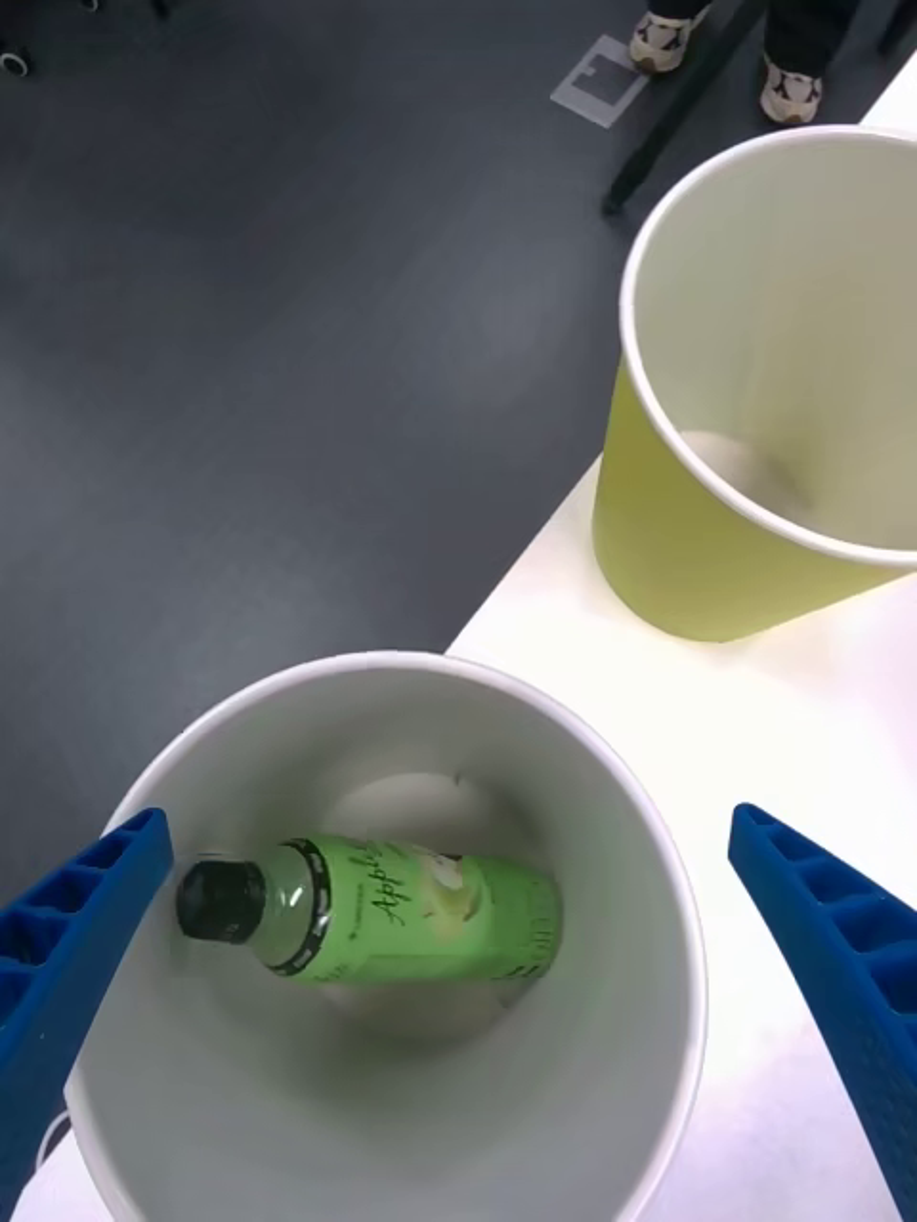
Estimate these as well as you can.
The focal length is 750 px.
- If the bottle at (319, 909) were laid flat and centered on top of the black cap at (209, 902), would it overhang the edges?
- Yes
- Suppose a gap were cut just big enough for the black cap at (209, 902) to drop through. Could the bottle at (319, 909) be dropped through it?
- No
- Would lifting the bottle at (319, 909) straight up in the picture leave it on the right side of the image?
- No
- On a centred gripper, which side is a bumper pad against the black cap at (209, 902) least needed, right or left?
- Right
